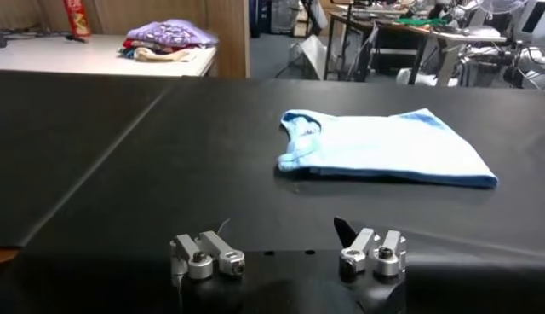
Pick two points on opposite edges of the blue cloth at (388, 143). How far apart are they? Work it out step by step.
Real span ≈ 28.5 cm
Edge pixels: (289, 135), (473, 150)
Span in the image = √((473 − 289)² + (150 − 135)²) = 185 px
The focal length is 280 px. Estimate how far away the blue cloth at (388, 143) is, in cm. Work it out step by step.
Distance = focal length × real span ÷ span in the image = 280 × 28.5 ÷ 185 = 43.1 cm
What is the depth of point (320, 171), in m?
0.384
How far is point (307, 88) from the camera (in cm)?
69.4
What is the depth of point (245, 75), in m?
1.165
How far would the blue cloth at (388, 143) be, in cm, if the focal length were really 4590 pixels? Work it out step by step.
Distance = focal length × real span ÷ span in the image = 4590 × 28.5 ÷ 185 = 707.1 cm
